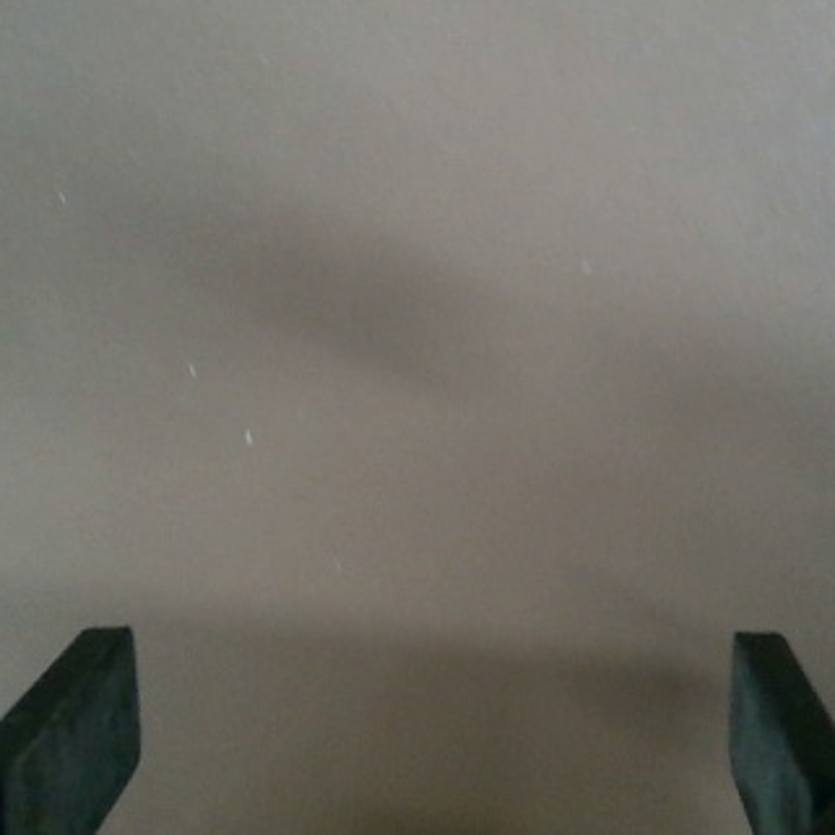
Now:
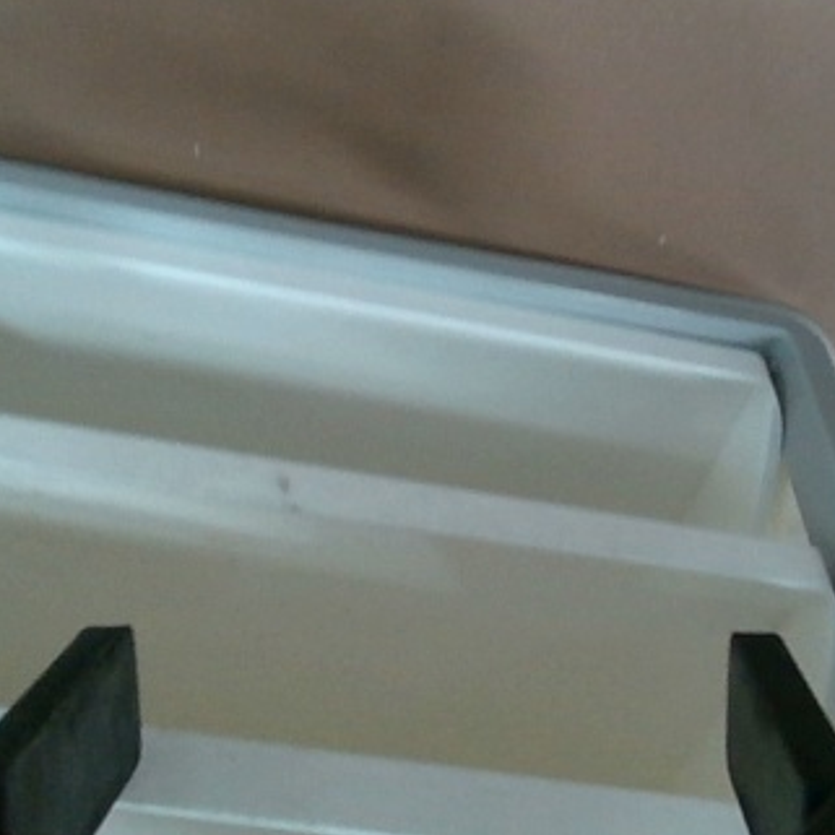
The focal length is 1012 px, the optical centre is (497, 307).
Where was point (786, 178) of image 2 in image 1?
out of view
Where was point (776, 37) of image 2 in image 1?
out of view
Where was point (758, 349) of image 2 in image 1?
out of view
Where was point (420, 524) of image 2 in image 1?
out of view
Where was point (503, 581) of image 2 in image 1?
out of view
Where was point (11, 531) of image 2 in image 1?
out of view
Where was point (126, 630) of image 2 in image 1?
on the gripper
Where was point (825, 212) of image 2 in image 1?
out of view
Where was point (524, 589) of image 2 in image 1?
out of view
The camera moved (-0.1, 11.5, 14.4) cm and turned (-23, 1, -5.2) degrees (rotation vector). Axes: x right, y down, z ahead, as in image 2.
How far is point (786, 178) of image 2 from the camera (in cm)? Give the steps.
In image 1: out of view, so can't triangulate
Depth by eye ≈ 26.1 cm
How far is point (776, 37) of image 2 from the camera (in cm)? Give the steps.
In image 1: out of view, so can't triangulate
Depth by eye ≈ 23.8 cm
